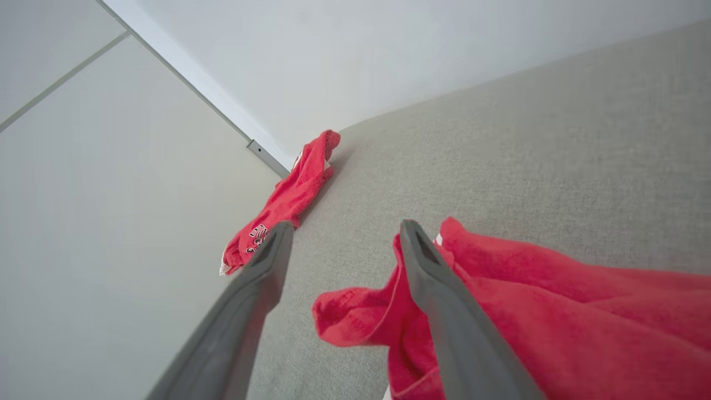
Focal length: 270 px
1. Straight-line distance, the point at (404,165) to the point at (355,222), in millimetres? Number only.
83
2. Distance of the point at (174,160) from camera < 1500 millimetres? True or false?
true
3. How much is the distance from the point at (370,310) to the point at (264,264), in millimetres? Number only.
74
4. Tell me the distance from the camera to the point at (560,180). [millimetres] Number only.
177
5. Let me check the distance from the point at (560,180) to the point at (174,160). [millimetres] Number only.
1042
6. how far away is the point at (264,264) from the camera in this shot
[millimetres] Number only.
84
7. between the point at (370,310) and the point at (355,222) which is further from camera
point at (355,222)
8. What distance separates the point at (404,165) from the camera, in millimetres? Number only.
300
